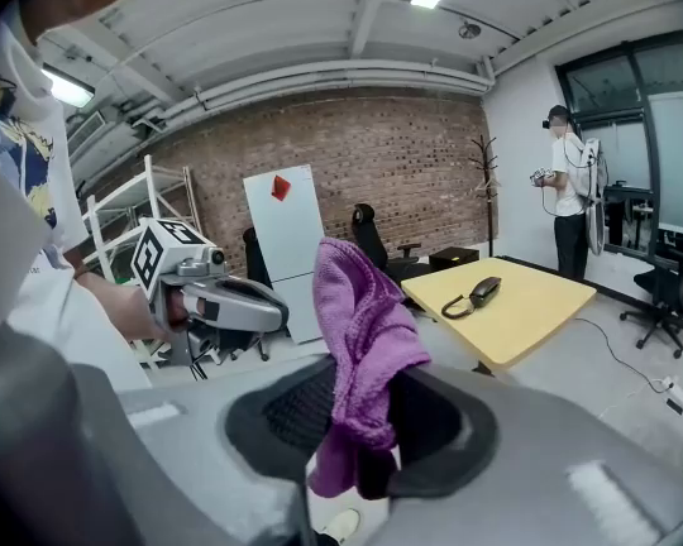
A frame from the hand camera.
From the camera, how far is the point at (310, 336), in meters? Round it. Digits only. 1.7
i need the depth for the point at (273, 188)
Use meters. Round it. Digits only. 1.3
Which is closest to the camera between the point at (406, 194) and the purple cloth? purple cloth
